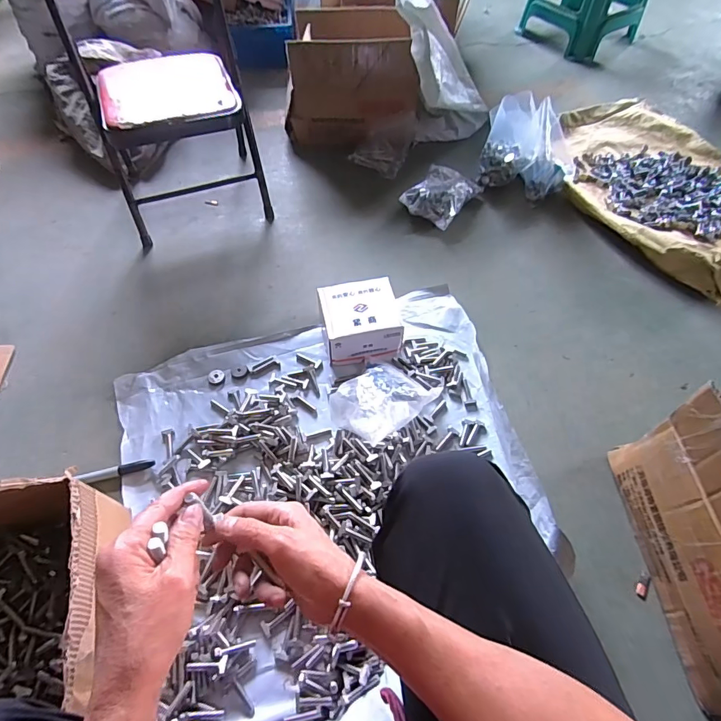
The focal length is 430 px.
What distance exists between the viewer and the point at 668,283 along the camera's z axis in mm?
990

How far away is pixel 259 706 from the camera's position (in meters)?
0.564

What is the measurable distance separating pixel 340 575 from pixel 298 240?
893mm

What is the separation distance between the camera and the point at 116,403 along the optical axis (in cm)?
79.9

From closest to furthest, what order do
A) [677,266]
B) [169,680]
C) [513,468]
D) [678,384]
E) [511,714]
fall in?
[511,714] → [169,680] → [513,468] → [678,384] → [677,266]

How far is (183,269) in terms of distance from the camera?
3.301ft

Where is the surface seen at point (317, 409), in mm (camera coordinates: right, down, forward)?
(-82, 92, 802)

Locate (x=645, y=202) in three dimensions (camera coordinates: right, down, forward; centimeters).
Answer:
(73.0, -40.5, 112.1)

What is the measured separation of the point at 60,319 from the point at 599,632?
3.696ft

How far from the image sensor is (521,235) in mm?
1085

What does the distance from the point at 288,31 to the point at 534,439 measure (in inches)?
61.25

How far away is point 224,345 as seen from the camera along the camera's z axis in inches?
34.70

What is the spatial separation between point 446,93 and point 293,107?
0.425 meters

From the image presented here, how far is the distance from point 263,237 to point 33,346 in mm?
549

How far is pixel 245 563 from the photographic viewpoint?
0.360 metres

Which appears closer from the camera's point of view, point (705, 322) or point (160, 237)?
point (705, 322)

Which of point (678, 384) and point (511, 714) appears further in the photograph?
point (678, 384)

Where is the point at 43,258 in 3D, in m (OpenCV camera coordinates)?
(-0.759, -0.245, 1.014)

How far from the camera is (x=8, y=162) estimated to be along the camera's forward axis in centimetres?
125.7

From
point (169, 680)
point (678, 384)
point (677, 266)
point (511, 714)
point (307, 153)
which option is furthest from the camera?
point (307, 153)

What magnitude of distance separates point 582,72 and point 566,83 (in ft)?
0.424

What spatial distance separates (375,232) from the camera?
108.1 centimetres

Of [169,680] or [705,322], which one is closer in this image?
[169,680]
